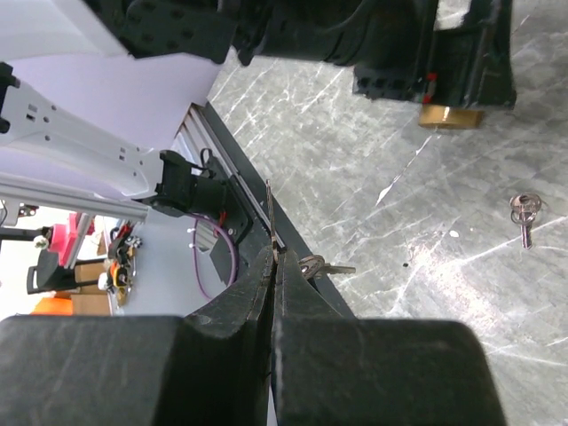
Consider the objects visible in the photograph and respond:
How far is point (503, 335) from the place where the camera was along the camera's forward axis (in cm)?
26.9

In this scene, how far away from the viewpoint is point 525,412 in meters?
0.250

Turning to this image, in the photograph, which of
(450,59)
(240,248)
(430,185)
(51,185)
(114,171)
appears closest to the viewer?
(450,59)

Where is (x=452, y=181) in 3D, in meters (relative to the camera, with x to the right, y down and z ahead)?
(0.149, -0.027, 0.321)

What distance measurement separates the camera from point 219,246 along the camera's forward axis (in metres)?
0.583

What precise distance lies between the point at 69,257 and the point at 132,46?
1.373 metres

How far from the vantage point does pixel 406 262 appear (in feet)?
1.115

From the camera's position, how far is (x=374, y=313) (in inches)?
13.97

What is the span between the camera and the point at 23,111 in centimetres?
33.0

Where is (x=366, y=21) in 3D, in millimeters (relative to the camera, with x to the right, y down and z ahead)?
(48, -120, 219)

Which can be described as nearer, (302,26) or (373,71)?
(302,26)

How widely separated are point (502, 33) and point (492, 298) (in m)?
0.197

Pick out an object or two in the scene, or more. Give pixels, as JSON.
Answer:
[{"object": "key", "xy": [270, 211]}]

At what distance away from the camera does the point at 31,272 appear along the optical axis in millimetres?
1806

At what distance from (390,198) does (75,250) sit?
4.378ft

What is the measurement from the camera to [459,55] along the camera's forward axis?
226 mm

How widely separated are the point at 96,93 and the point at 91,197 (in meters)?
0.239

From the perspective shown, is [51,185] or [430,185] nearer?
[430,185]
